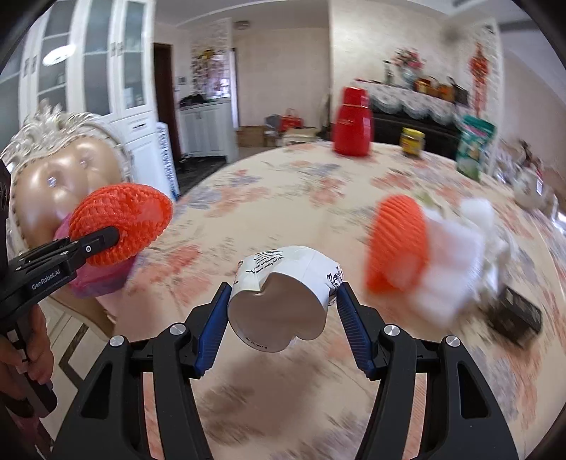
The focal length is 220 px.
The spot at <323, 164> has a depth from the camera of 58 cm.
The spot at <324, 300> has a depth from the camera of 10 cm.
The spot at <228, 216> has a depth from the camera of 36 cm.
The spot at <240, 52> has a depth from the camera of 308 cm.
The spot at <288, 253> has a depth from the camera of 12 cm.
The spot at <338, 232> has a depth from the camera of 31 cm.
